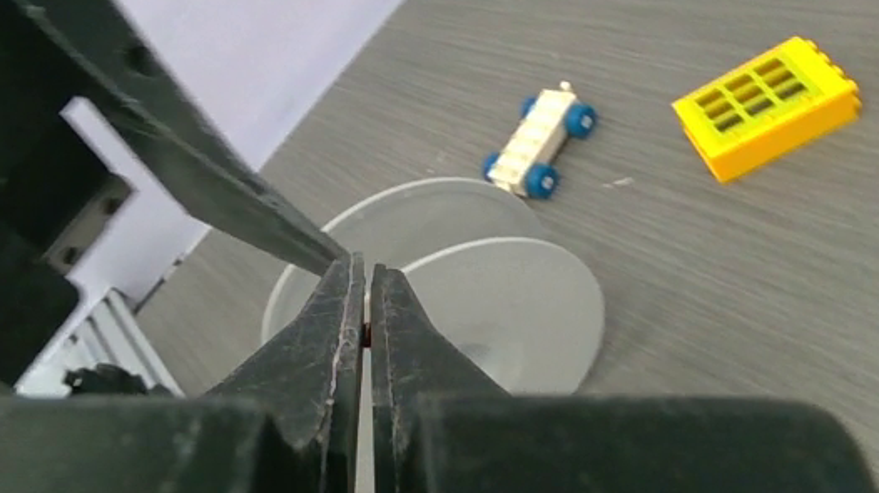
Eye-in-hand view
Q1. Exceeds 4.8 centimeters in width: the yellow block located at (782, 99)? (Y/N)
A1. Y

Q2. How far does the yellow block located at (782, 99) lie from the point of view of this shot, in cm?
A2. 49.1 centimeters

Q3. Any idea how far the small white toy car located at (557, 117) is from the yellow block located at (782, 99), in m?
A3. 0.169 meters

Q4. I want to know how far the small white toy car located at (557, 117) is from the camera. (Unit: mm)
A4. 600 millimeters

